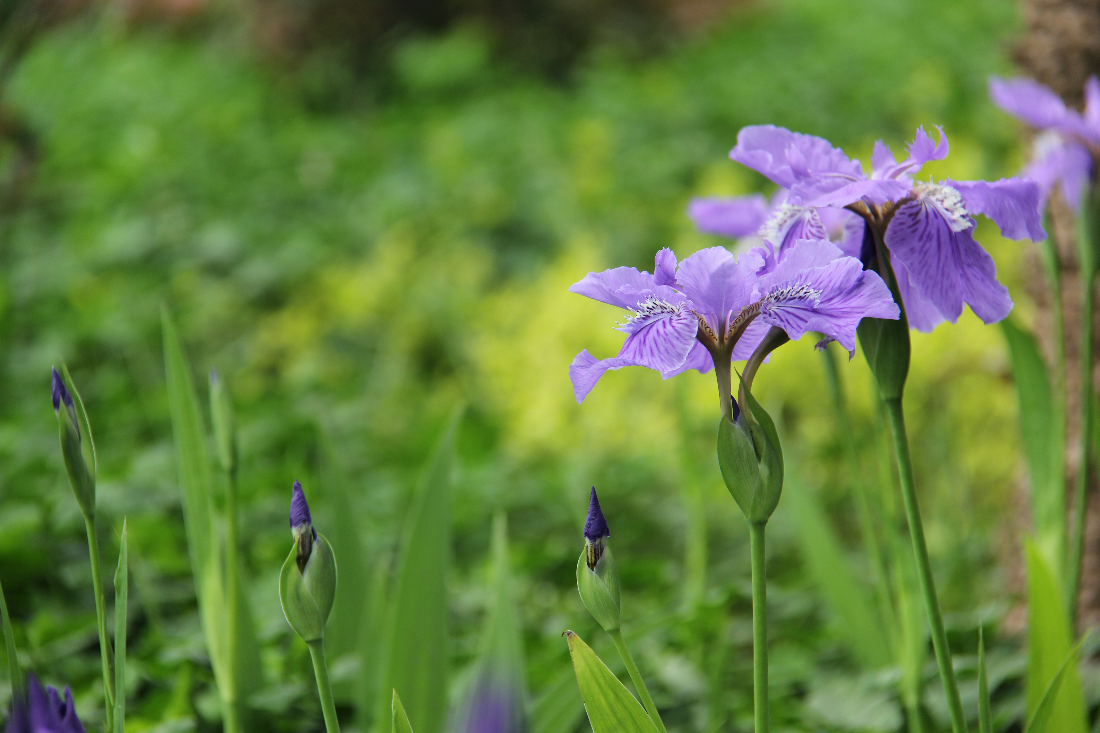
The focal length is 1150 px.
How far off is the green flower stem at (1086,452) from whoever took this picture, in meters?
0.479 metres
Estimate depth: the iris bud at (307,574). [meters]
0.361 metres
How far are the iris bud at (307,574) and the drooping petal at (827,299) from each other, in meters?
0.182 metres
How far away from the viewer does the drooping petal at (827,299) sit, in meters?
0.342 metres
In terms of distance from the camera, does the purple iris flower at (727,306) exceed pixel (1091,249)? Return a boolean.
False
